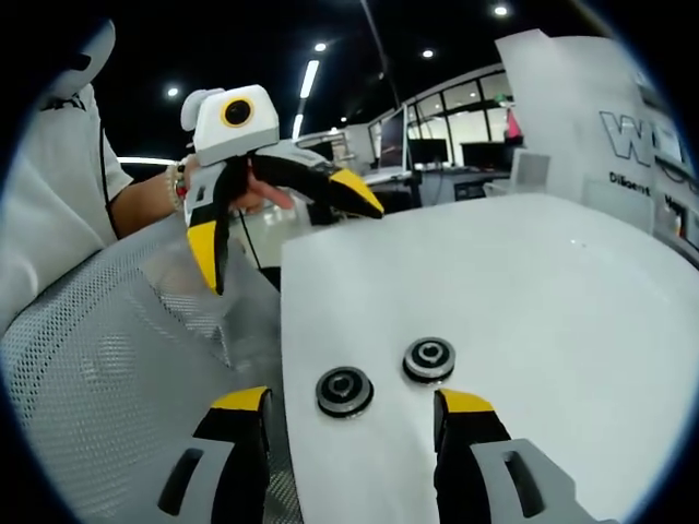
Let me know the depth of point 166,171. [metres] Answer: That's 0.188 m.
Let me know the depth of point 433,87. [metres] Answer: That's 2.700 m.
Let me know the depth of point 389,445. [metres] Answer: That's 0.125 m.
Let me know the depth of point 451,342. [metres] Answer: That's 0.200 m.
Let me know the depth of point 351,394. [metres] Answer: That's 0.150 m.
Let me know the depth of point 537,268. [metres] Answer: That's 0.273 m.
